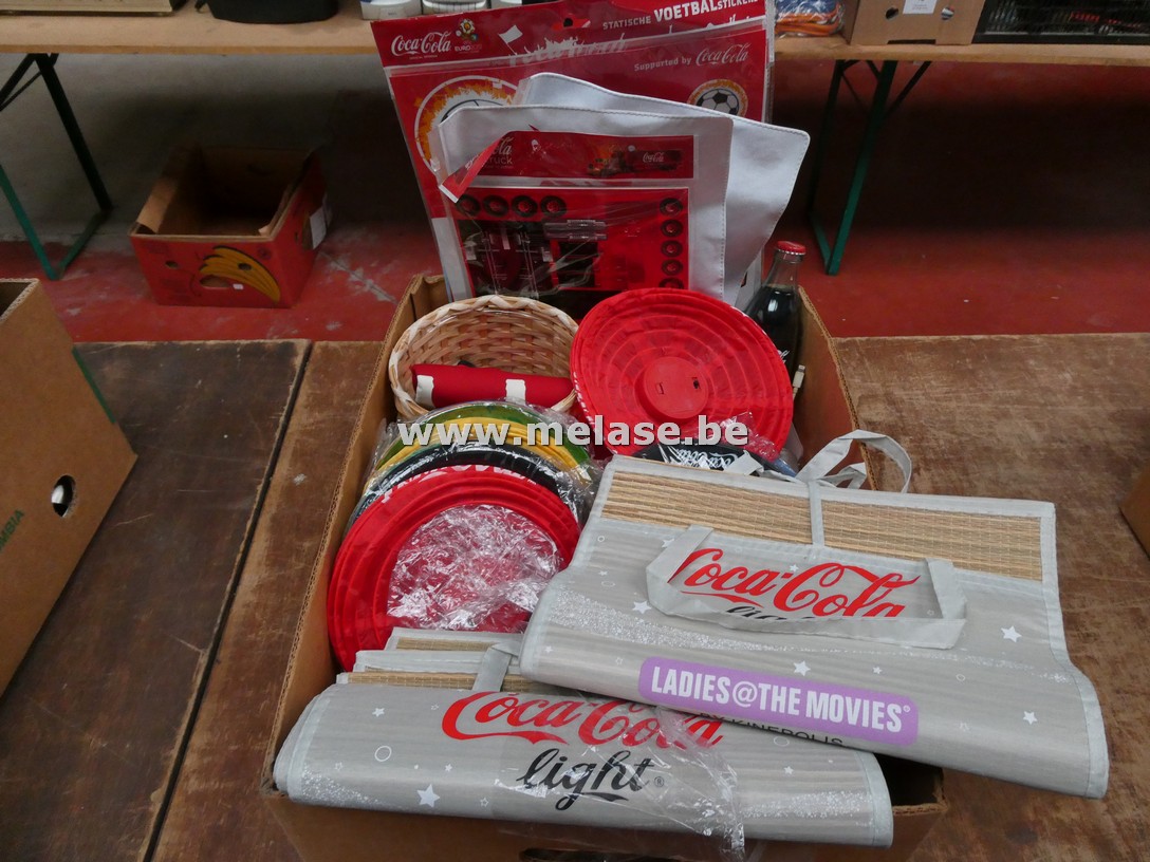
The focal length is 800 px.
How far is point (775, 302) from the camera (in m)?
0.814
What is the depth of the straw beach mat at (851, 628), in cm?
58.6
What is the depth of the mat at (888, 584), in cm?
58.6
